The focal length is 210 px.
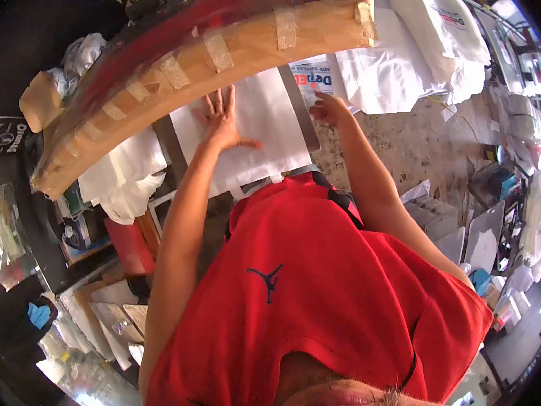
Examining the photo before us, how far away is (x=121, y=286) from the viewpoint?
118.5 cm

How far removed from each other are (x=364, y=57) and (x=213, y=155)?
555mm

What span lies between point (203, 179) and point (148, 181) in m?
0.394

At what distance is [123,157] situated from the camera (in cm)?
48.2

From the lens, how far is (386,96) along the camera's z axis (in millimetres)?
537

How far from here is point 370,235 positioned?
24.3 centimetres

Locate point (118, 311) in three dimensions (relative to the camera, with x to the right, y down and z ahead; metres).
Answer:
(-0.850, 0.622, 0.830)

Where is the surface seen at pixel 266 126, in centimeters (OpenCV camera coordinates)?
(-0.8, -18.5, 48.7)

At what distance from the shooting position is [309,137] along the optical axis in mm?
484

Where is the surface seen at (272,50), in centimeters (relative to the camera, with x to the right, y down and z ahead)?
(0.2, -9.7, 10.7)

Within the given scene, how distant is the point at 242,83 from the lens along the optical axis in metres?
0.451

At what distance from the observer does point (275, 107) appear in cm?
46.5

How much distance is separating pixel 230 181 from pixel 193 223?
202 millimetres

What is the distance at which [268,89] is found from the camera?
0.451 metres

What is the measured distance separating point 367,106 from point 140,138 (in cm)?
71.7

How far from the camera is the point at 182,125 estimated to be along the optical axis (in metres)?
0.477
